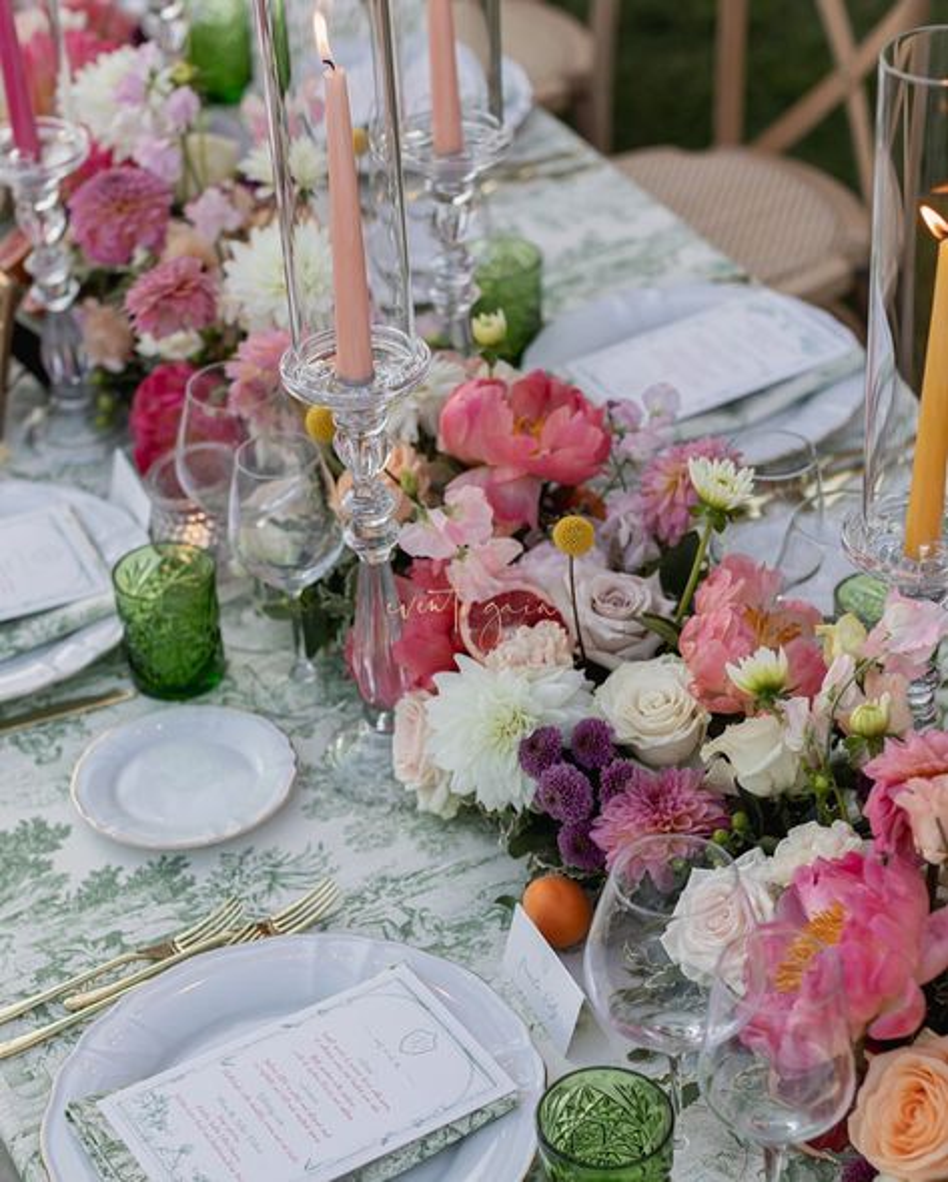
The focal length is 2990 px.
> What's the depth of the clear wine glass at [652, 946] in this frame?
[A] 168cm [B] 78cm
A
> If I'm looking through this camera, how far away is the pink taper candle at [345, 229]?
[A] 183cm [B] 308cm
A
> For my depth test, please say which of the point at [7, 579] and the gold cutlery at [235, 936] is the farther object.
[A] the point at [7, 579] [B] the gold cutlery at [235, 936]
A
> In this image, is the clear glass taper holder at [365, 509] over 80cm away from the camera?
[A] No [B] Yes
B
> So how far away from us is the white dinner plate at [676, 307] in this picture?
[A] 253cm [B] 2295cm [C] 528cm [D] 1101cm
A
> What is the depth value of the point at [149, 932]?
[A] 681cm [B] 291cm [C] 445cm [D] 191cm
D
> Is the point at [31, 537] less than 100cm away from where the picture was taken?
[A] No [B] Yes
A
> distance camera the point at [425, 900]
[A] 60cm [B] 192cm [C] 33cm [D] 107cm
B
